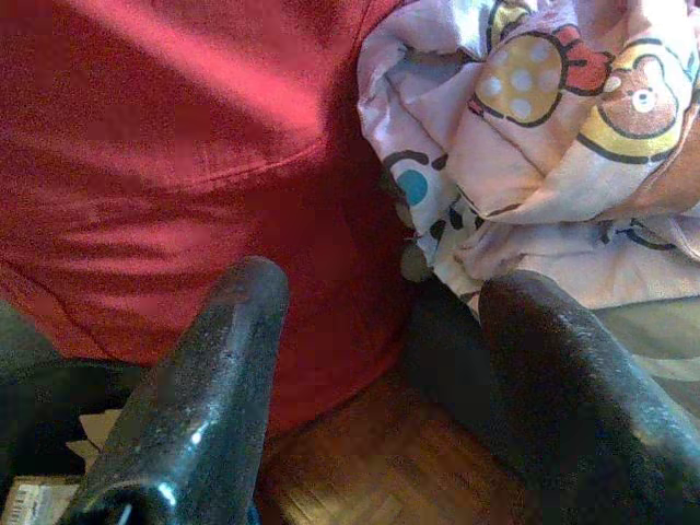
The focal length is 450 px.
- Is the surface at [695, 121] or is the surface at [467, 289] the farther one from the camera?
[A] the surface at [695, 121] [B] the surface at [467, 289]
- B
- how far apart the surface at [571, 114] and the surface at [467, 289]
[A] 42 mm [B] 116 mm [C] 70 mm
- B
- What's the z-distance of the surface at [396, 43] from the camera?
[A] 247 mm [B] 432 mm
- A
- Can you tell me whether the surface at [571, 114] or the surface at [53, 44] is closer to the camera?
[A] the surface at [53, 44] [B] the surface at [571, 114]
- A
- Checking: how far is the surface at [85, 418] from my camera right now?
[A] 327 mm [B] 52 mm [C] 177 mm [D] 96 mm
- A
- Say the depth of the surface at [354, 366].
[A] 204 mm [B] 436 mm
- B
- Judging from the image, how far is the surface at [396, 43] from the surface at [354, 366]?
[A] 1665 mm [B] 527 mm [C] 937 mm [D] 296 mm
- D
- I want to know how far the surface at [695, 121] is from the surface at [85, 418].
[A] 1963 mm [B] 409 mm [C] 896 mm
- B
